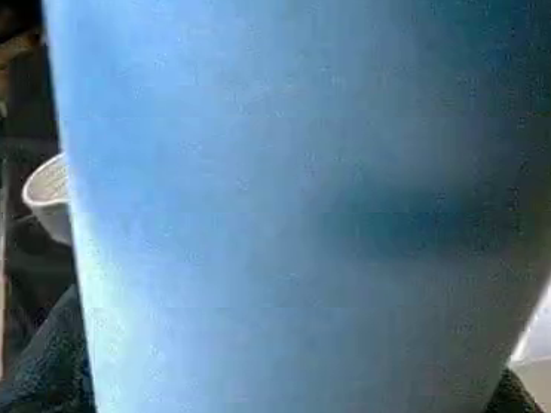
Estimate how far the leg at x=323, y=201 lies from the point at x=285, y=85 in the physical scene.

Roughly 0.9 centimeters in a straight line.

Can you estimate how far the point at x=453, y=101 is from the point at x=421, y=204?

The distance is about 0.8 centimeters.

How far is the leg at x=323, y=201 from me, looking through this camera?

The camera is 4.6 centimeters from the leg at x=323, y=201.

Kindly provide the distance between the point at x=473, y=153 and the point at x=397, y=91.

~0.8 centimeters

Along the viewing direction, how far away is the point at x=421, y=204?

4.7 centimeters or so.

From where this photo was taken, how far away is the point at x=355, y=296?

5.0 centimeters.

